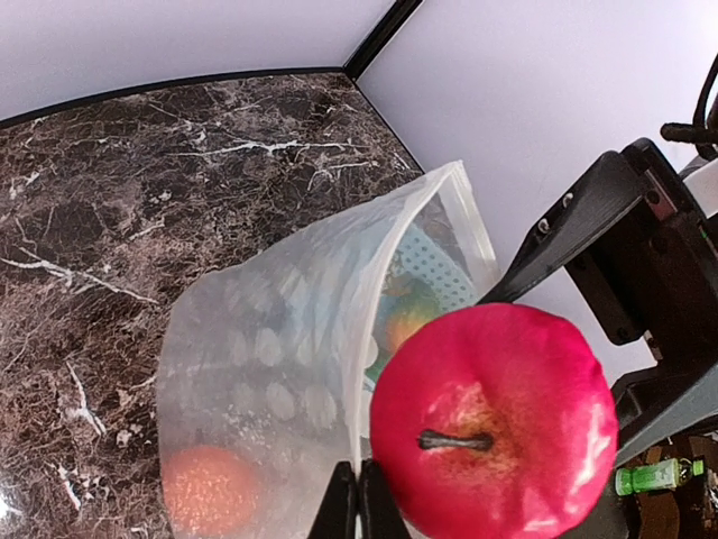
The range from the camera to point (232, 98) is 508 mm.
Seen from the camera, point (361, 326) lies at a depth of 94 mm.
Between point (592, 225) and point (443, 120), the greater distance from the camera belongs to point (443, 120).
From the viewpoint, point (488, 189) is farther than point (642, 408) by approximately 560 mm.
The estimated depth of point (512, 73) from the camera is 569 mm.
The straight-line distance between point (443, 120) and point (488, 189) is 158 mm.
